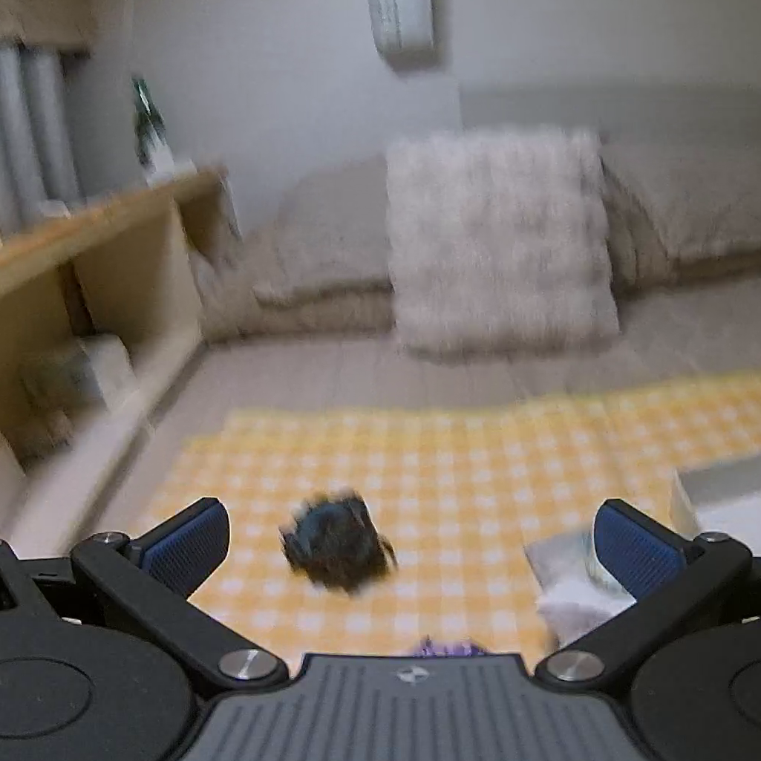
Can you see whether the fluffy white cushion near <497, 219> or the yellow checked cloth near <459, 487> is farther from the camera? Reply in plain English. That's the fluffy white cushion.
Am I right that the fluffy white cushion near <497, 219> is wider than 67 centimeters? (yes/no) no
